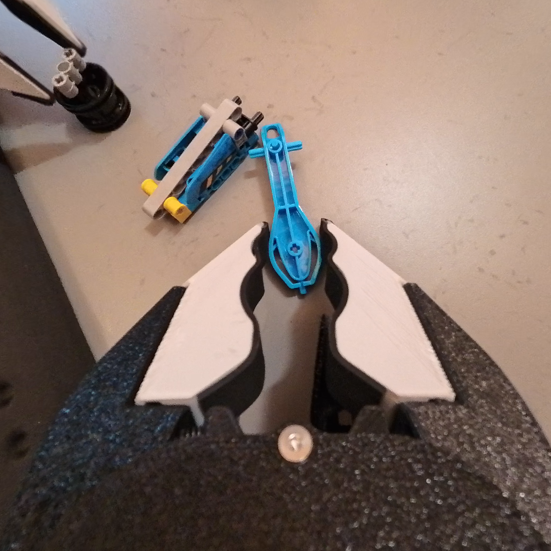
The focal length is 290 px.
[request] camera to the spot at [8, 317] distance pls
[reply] It's about 14.2 cm away.
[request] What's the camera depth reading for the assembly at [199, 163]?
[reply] 14.9 cm from the camera.
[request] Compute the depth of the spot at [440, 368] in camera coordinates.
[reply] 6.7 cm.
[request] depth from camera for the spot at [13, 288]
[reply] Maybe 14.7 cm.
